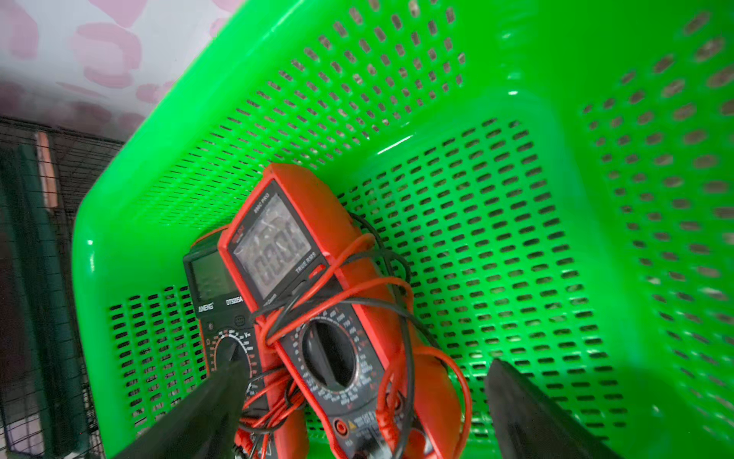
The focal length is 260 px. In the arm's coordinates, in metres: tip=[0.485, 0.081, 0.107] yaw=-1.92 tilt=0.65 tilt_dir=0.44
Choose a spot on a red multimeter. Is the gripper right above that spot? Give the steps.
Red multimeter: pixel (291, 230)
Going straight down, the gripper lands at: (399, 340)
Offset right in the image ≈ -0.061 m
Offset up in the image ≈ 0.049 m
Image right, in the arm's axes = (cos(yaw), sin(yaw)) = (cos(-1.92), sin(-1.92)) = (-0.342, -0.940)
Image up, in the arm's axes = (-sin(yaw), cos(yaw)) = (0.940, -0.342)
Move = offset right · image right + offset up · image up = -0.061 · (-0.342, -0.940) + 0.049 · (0.940, -0.342) = (0.067, 0.041) m
Goal = tip + move = (0.485, 0.081) + (0.067, 0.041) = (0.552, 0.122) m
Distance to move = √(0.067² + 0.041²) = 0.079 m
Lined up (within 0.02 m)? 0.079 ≥ 0.02, so no
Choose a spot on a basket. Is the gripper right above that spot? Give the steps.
Basket: pixel (521, 132)
Going straight down, the gripper lands at: (399, 340)
Offset right in the image ≈ 0.051 m
Offset up in the image ≈ 0.099 m
Image right, in the arm's axes = (cos(yaw), sin(yaw)) = (cos(-1.92), sin(-1.92)) = (-0.342, -0.940)
Image up, in the arm's axes = (-sin(yaw), cos(yaw)) = (0.940, -0.342)
Move = offset right · image right + offset up · image up = 0.051 · (-0.342, -0.940) + 0.099 · (0.940, -0.342) = (0.076, -0.082) m
Goal = tip + move = (0.485, 0.081) + (0.076, -0.082) = (0.561, -0.001) m
Distance to move = √(0.076² + (-0.082)²) = 0.112 m
Lined up (within 0.02 m)? 0.112 ≥ 0.02, so no
